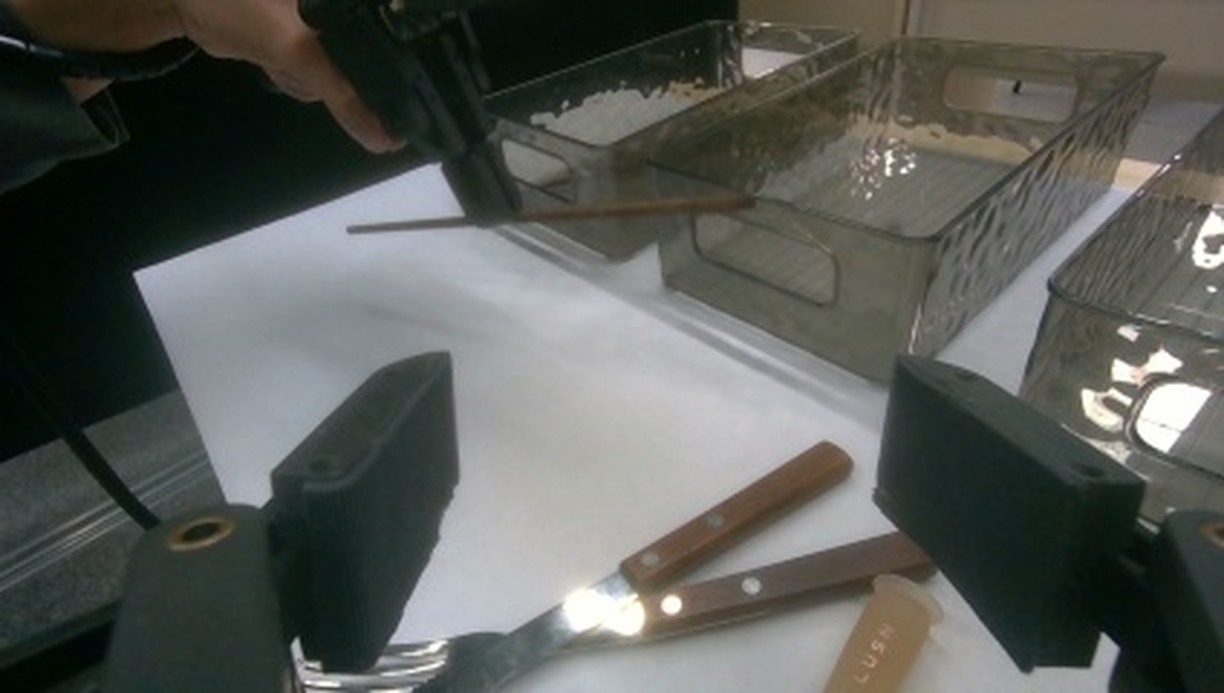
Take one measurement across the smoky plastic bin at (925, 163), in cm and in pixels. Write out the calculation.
Physical span ~ 27.6 cm
Opposite edges: (695, 299), (1147, 93)
Span in pixels = sqrt((1147 - 695)**2 + (299 - 93)**2) = 497 px
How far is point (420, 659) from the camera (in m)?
0.209
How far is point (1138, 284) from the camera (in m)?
0.305
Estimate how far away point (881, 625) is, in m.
0.183
